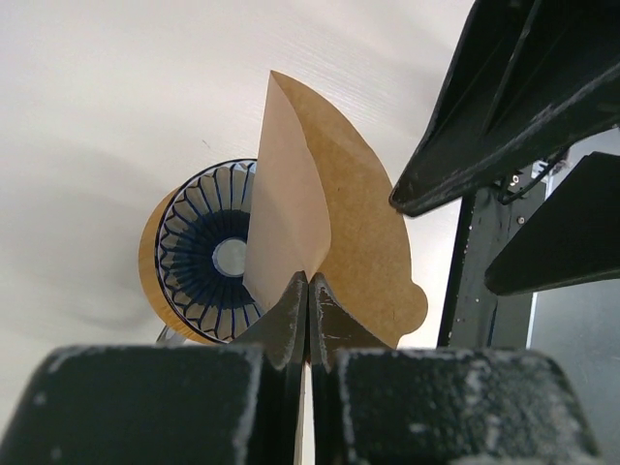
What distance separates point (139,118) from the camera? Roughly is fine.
~14 in.

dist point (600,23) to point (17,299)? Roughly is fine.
~15 in.

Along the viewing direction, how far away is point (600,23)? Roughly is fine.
~4 in.

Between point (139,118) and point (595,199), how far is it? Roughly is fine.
~14 in.

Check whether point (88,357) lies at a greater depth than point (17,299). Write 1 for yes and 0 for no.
0

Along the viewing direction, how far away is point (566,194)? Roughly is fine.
~6 in.

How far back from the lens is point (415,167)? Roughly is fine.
~5 in.

